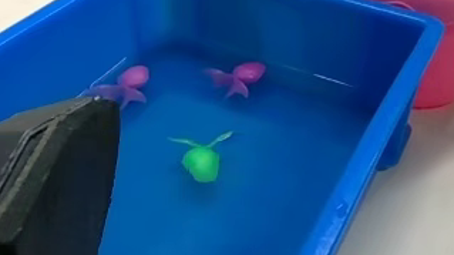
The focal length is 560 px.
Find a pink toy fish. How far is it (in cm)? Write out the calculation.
Location: (245, 73)
Endpoints: (214, 84), (261, 77)
Apparent size = sqrt((261 - 214)**2 + (84 - 77)**2) = 48 px
True size ~ 3.0 cm
Depth = focal length * true size / apparent size = 560 * 3.0 / 48 = 35.0 cm
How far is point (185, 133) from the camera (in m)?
0.320
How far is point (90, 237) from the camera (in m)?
0.082
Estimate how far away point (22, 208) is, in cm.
6.1
